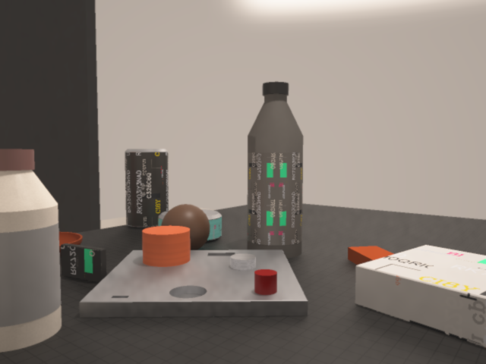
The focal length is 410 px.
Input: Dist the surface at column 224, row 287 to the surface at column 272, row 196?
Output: 151 mm
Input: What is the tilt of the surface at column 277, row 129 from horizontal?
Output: 64 degrees
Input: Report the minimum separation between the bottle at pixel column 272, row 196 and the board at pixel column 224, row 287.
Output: 5 mm
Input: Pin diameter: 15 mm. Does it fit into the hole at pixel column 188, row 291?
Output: Yes
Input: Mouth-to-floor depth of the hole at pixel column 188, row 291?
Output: 6 mm
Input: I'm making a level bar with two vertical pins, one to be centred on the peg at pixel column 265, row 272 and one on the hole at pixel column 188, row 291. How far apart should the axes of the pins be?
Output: 59 mm
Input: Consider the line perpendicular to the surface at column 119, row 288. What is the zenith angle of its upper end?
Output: 0 degrees
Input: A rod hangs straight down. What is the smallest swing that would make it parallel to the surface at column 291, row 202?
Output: 0 degrees
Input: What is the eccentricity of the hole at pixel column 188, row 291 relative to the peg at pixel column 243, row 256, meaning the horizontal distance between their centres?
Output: 80 mm
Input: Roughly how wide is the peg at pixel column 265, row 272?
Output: 17 mm
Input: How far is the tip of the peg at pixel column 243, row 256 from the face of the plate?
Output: 9 mm
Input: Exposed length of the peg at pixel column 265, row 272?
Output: 15 mm
